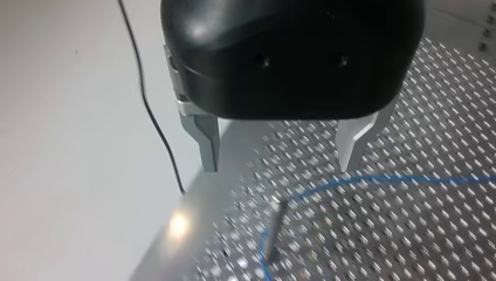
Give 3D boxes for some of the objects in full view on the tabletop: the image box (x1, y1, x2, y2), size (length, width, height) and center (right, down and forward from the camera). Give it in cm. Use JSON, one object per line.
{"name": "gray metal rod", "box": [264, 199, 289, 263], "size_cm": [1.1, 1.0, 15.7], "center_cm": [2.1, 8.2, 29.6]}

